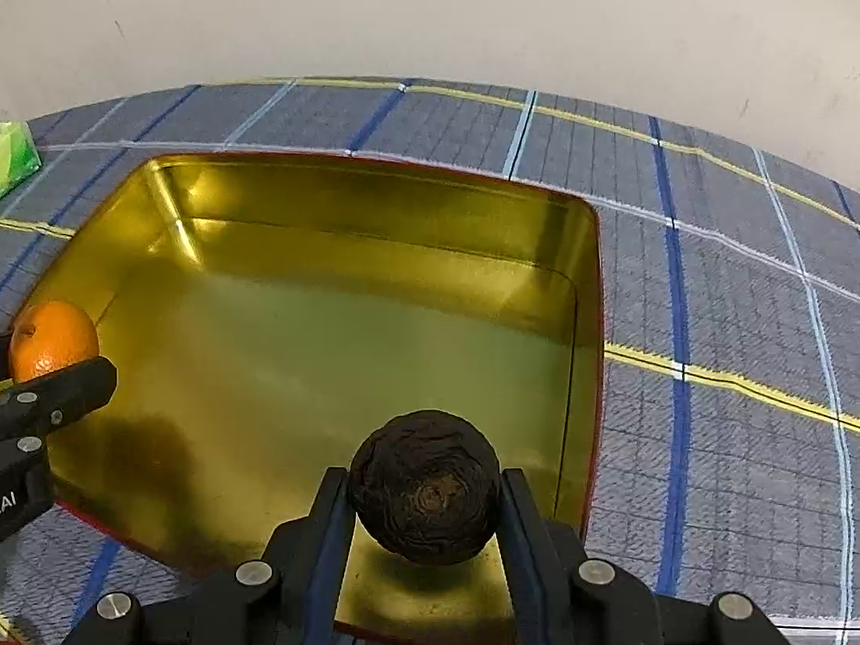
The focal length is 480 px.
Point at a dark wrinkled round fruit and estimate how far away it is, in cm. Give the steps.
Pixel: (424, 476)
Opposite edges: (424, 410), (424, 563)
Apparent size = 563 - 410 = 153 px
Real size ~ 3.8 cm
Distance from the camera = focal length * real size / apparent size = 480 * 3.8 / 153 = 11.9 cm
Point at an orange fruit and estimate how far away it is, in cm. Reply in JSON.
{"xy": [53, 336], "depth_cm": 13.3}
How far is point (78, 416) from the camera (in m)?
0.131
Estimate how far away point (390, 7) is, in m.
0.407
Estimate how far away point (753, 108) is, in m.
0.385
